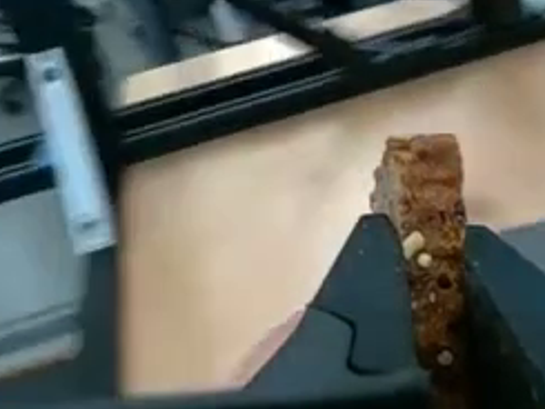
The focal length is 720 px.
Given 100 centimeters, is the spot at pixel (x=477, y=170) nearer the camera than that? yes
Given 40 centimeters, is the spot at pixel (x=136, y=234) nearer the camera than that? no
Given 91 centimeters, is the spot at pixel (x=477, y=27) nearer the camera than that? yes
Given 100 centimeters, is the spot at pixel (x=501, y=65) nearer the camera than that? yes
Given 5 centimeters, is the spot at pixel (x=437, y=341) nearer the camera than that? no
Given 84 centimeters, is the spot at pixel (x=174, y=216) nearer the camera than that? yes
